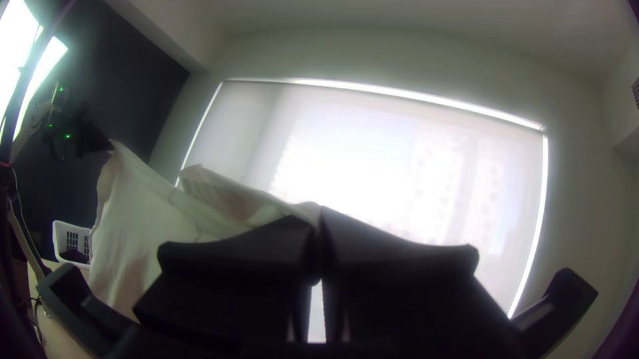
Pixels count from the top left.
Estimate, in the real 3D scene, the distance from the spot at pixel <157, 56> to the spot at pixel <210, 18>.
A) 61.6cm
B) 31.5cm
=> A
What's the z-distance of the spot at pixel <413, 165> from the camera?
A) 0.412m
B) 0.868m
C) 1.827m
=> B
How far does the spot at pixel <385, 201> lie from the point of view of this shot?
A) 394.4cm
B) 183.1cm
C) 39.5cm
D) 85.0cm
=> D
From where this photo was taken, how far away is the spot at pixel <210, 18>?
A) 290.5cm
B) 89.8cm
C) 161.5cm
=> C
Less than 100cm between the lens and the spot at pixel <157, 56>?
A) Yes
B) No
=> B
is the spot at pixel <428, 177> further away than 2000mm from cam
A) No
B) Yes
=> A
